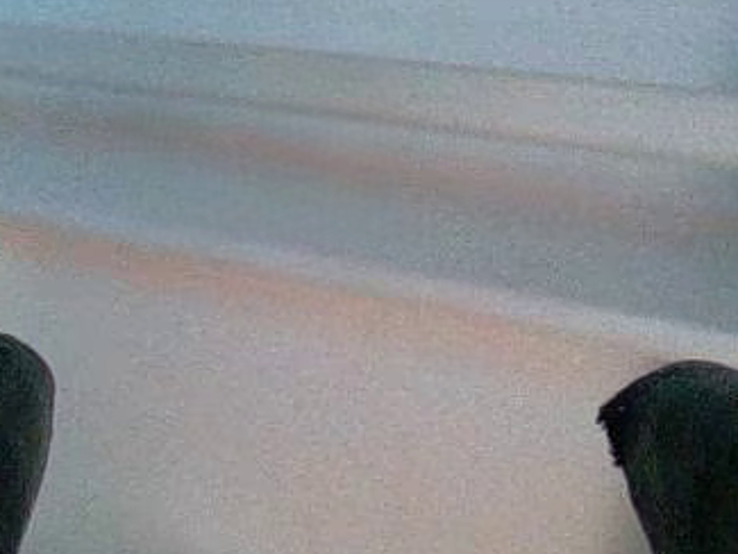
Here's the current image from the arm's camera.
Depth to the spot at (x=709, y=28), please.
23.4 centimeters
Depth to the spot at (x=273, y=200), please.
24.3 centimeters
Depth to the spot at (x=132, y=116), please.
25.9 centimeters
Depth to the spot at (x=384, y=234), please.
23.2 centimeters
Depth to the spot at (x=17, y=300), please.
34.2 centimeters
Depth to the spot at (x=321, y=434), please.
32.7 centimeters
